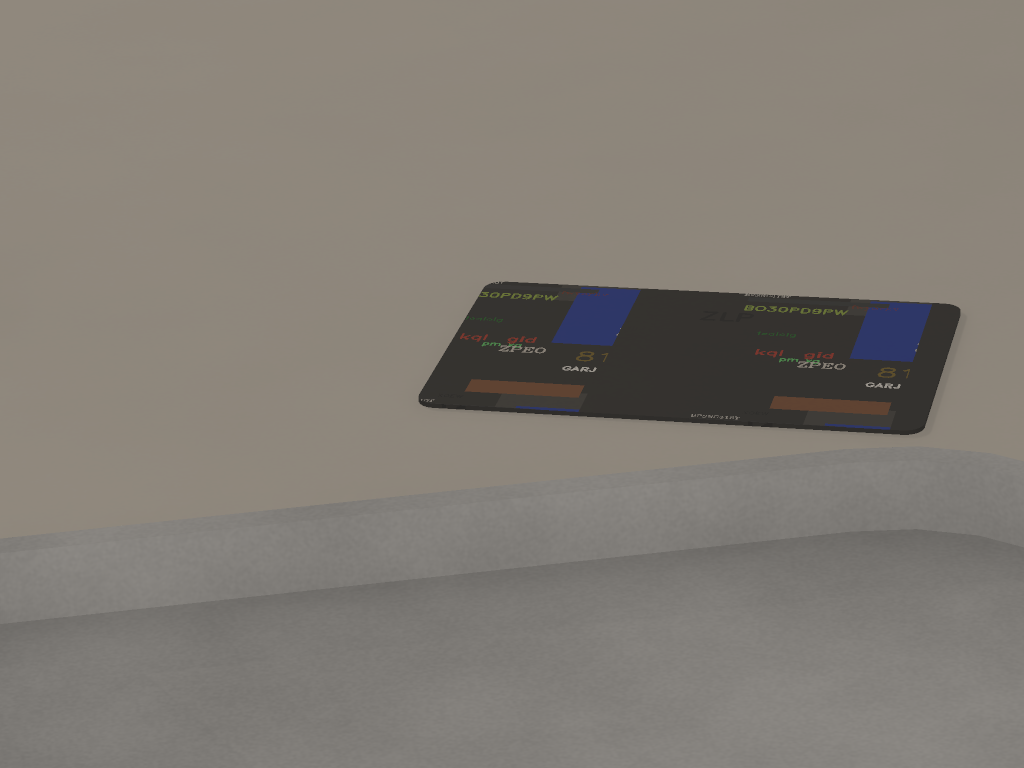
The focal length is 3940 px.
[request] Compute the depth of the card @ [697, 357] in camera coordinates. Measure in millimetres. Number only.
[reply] 678
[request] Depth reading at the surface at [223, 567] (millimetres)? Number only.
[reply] 594
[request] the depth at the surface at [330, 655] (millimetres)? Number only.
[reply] 578
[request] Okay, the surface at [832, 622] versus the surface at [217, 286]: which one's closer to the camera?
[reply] surface at [832, 622]
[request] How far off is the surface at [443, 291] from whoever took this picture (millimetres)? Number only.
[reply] 711
